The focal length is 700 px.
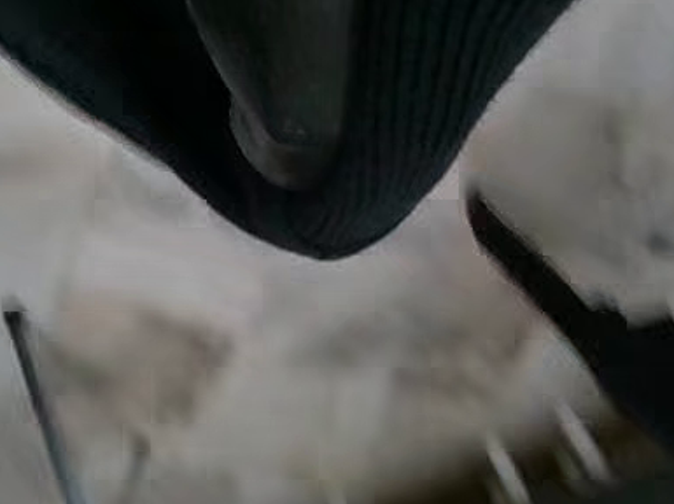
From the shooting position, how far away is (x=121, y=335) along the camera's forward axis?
0.993 m

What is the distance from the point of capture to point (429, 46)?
0.108m

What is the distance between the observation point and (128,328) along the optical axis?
98.7 centimetres

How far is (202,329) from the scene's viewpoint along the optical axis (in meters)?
1.040

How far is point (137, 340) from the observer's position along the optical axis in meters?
1.009

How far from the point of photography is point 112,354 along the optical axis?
3.322 ft

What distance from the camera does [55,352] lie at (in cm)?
97.1

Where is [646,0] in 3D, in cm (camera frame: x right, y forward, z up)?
(40.3, 90.1, 32.8)

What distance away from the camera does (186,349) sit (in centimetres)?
105.5

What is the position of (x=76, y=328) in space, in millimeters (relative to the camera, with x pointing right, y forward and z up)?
(-362, 954, -105)

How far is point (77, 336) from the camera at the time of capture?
96.7cm
